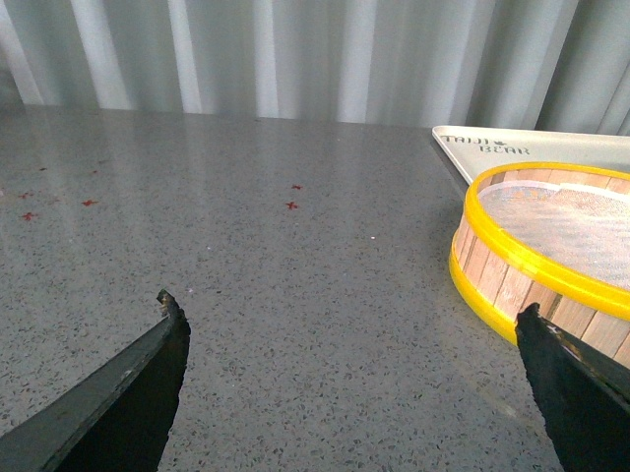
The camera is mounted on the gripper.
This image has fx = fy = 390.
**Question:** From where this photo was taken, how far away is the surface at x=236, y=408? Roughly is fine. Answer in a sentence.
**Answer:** The surface at x=236, y=408 appears at a camera distance of 21 centimeters.

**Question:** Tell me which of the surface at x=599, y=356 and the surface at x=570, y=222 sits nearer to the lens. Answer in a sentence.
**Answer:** Out of the surface at x=599, y=356 and the surface at x=570, y=222, closest to the camera is the surface at x=599, y=356.

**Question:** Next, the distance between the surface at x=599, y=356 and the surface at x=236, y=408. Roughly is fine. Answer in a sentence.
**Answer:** The surface at x=599, y=356 and the surface at x=236, y=408 sit about 18 centimeters from each other.

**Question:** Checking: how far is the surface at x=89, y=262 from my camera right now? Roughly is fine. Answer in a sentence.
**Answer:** From where the picture was taken, the surface at x=89, y=262 is about 32 centimeters away.

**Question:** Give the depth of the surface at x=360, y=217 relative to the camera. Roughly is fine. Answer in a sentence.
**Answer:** The range from the camera to the surface at x=360, y=217 is 41 centimeters.

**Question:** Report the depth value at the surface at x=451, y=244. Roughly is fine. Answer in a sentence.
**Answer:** Relative to the camera, the surface at x=451, y=244 sits at a depth of 37 centimeters.

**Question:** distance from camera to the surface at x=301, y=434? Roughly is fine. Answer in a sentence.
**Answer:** The estimated depth of the surface at x=301, y=434 from the camera is 20 centimeters.

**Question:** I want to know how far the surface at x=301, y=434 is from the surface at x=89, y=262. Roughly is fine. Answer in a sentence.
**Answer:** A string stretched from the surface at x=301, y=434 to the surface at x=89, y=262 would measure 23 centimeters.

